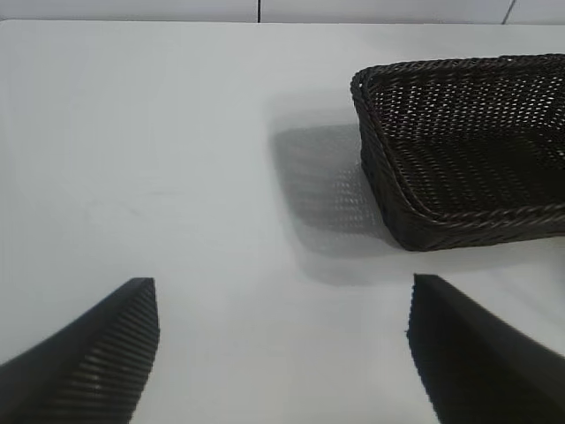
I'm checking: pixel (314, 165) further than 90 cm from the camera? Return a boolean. False
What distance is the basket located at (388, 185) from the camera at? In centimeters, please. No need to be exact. 36
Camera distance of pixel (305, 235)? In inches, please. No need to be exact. 17
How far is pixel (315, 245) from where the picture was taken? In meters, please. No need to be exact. 0.43
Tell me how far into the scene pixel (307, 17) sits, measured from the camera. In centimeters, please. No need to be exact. 71
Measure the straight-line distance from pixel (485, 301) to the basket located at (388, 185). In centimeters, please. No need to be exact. 14
